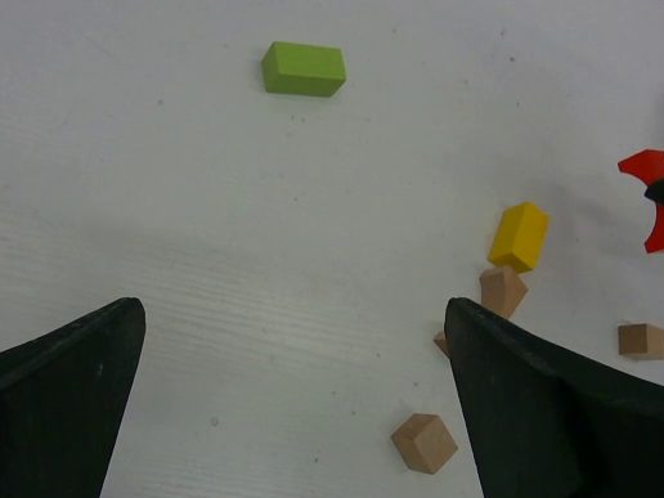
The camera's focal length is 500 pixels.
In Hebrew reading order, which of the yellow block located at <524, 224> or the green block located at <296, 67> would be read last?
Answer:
the green block
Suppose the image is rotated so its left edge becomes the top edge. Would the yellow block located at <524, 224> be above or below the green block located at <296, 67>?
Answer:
below
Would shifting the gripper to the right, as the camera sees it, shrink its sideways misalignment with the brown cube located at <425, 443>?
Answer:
yes
